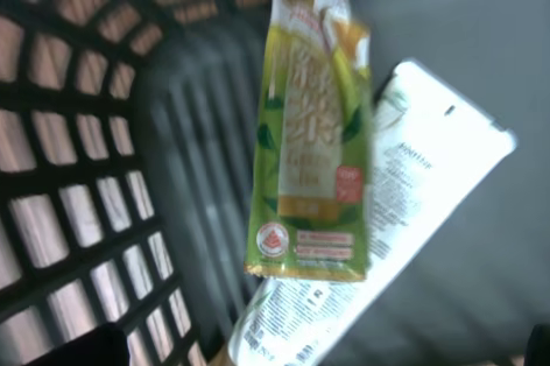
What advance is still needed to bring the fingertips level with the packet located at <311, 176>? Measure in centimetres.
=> ~8.3 centimetres
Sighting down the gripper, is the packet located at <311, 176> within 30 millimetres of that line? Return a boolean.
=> True
